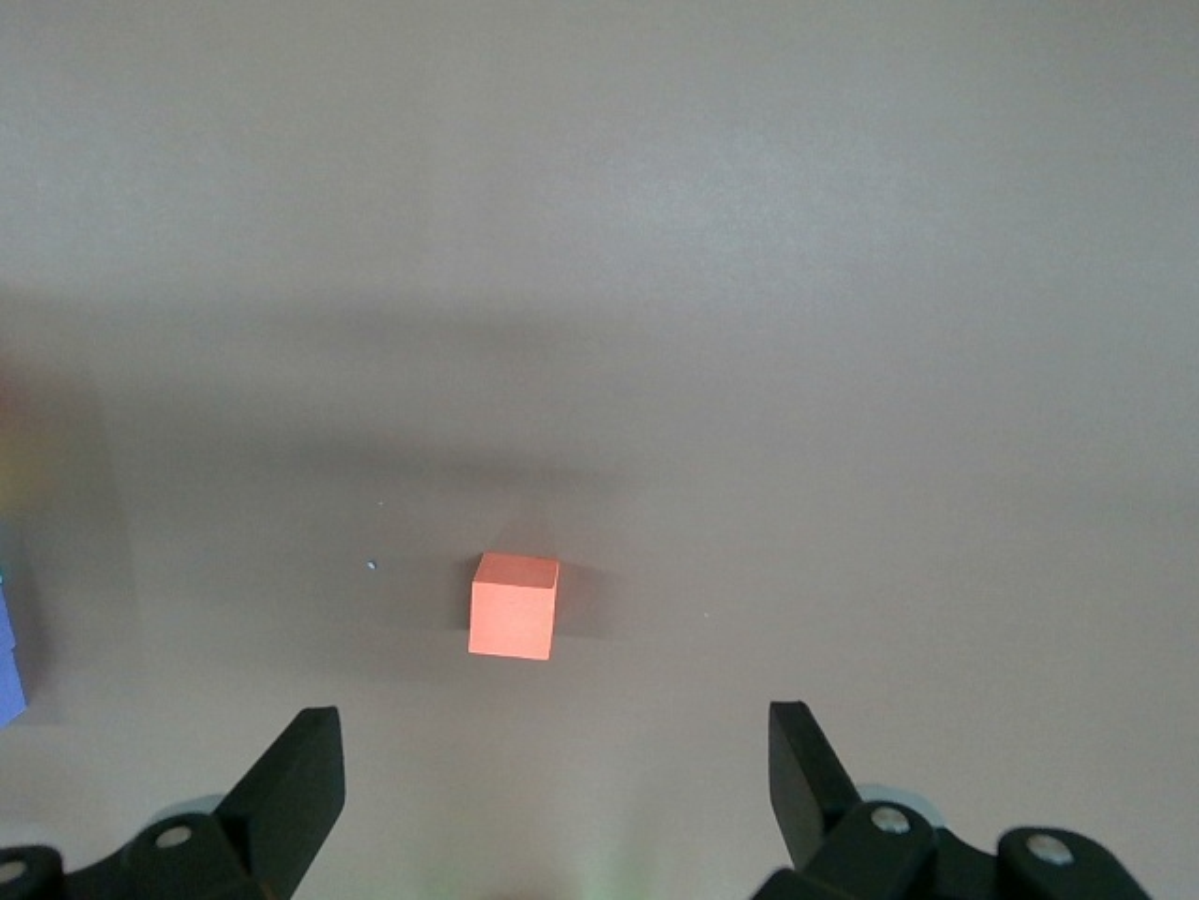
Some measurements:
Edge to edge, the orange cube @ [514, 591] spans 6.1 centimeters.
